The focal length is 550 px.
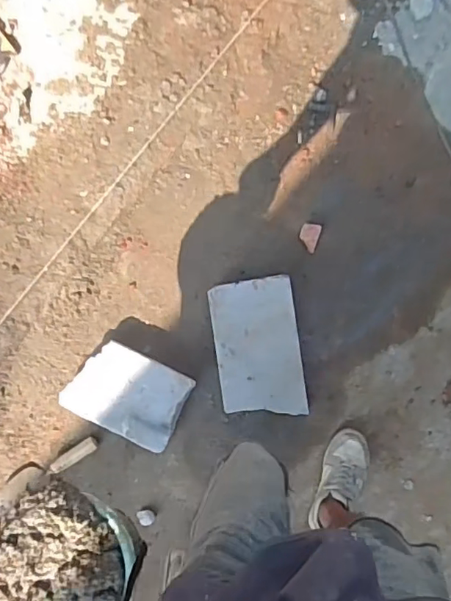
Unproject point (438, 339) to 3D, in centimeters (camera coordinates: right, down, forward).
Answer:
(54.0, 10.3, 138.0)

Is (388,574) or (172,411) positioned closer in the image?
(388,574)

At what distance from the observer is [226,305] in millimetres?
1347

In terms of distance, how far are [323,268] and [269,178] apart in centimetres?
27.7

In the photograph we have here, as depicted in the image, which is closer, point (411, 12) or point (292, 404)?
point (292, 404)

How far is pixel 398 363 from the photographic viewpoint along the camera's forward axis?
1.378 metres

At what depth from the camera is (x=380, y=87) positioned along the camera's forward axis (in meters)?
1.480

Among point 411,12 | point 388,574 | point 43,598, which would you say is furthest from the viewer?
point 411,12

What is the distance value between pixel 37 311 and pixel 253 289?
56.4 cm

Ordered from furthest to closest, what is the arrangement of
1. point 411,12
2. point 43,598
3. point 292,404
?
point 411,12 > point 292,404 > point 43,598

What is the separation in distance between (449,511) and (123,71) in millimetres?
1377

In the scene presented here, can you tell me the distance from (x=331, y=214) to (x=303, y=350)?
0.350 m

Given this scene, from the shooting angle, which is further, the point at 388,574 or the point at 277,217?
the point at 277,217

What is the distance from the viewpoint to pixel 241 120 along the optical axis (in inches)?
59.10

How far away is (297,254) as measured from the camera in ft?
4.680

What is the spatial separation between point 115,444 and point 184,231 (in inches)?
23.02

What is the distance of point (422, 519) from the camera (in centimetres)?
131.3

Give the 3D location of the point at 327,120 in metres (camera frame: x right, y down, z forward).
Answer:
(0.260, -0.444, 1.480)

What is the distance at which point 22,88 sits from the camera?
1.501 m

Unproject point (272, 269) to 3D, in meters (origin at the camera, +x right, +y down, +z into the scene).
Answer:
(0.122, -0.071, 1.423)

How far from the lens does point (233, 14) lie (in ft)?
4.950

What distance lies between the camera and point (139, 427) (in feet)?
4.368

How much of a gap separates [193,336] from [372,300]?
466 millimetres
